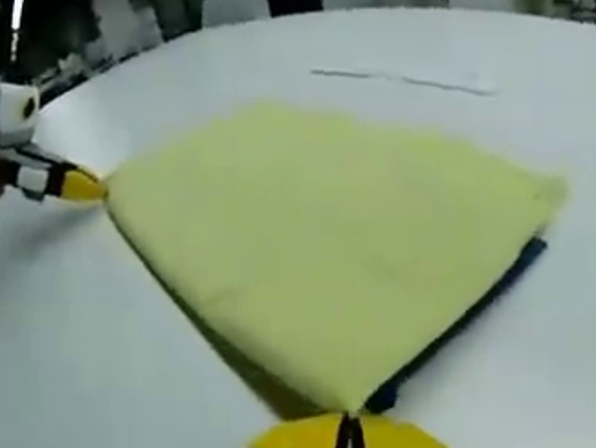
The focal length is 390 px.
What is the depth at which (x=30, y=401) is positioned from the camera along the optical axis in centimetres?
18.9

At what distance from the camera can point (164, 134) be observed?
0.501 metres

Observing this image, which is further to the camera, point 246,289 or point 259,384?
point 246,289

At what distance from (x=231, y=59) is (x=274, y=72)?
25.9 cm

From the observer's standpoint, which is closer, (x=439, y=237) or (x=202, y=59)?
(x=439, y=237)

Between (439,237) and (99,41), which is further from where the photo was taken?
(99,41)

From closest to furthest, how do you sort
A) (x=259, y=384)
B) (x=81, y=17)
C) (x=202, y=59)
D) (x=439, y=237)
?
(x=259, y=384)
(x=439, y=237)
(x=202, y=59)
(x=81, y=17)

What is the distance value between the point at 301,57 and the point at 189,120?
0.263 m

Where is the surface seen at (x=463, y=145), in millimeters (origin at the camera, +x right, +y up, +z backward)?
(129, 63, -283)

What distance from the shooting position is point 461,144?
0.942ft

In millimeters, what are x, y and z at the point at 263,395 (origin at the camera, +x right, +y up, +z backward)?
(-17, -78, -166)

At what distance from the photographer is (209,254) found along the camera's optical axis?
0.791 ft

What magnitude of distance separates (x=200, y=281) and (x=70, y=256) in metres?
0.177

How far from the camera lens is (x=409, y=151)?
0.290m

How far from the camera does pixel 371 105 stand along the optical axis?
40.3 centimetres

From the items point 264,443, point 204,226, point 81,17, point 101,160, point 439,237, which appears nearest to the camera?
point 264,443

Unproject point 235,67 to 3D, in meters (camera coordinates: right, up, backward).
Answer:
(-0.132, 0.317, -0.740)

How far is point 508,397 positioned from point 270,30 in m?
1.174

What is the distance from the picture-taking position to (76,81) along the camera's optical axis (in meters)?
4.428

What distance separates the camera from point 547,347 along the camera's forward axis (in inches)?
5.65

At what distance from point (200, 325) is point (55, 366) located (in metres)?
0.113

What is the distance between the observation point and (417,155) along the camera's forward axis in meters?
0.284

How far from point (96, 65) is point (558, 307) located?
18.884 feet
